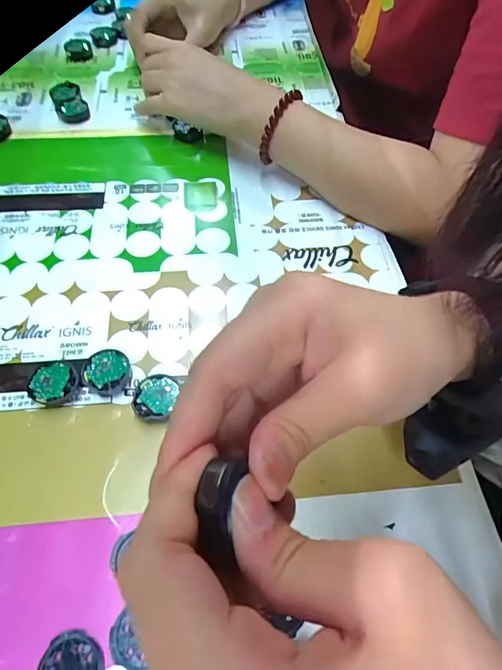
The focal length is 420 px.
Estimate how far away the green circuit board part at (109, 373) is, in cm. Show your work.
Endpoints: (82, 374), (131, 373)
Actual size ≈ 3.2 cm
Apparent size = √((131 − 82)² + (374 − 373)²) = 49 px
Distance = focal length × actual size / apparent size = 420 × 3.2 / 49 = 27.4 cm
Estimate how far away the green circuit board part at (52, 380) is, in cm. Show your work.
Endpoints: (29, 382), (67, 382)
Actual size ≈ 2.5 cm
Apparent size = 67 − 29 = 38 px
Distance = focal length × actual size / apparent size = 420 × 2.5 / 38 = 27.6 cm
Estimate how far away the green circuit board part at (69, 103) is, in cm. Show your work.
Endpoints: (62, 82), (78, 124)
Actual size ≈ 4.5 cm
Apparent size = √((78 − 62)² + (124 − 82)²) = 45 px
Distance = focal length × actual size / apparent size = 420 × 4.5 / 45 = 42.0 cm
